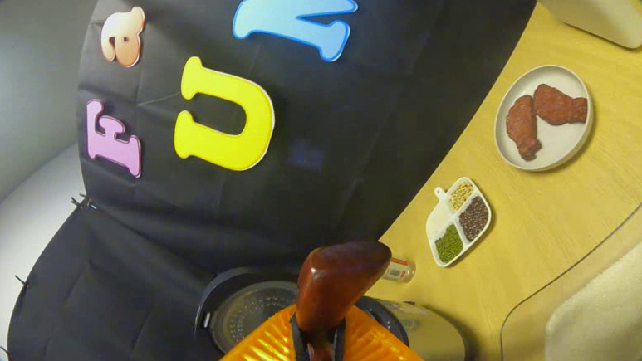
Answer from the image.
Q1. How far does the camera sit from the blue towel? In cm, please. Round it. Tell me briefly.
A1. I don't see the blue towel anywhere in the frame.

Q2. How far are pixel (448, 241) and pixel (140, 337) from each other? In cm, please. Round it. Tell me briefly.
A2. It's about 111 cm.

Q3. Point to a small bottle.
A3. (399, 269)

